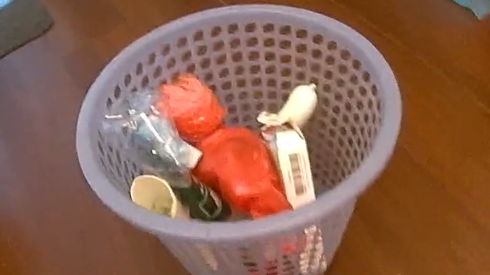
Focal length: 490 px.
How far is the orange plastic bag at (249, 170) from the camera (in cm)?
40.0
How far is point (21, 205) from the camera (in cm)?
65.6
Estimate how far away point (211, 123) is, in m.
0.418
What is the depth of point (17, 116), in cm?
76.3
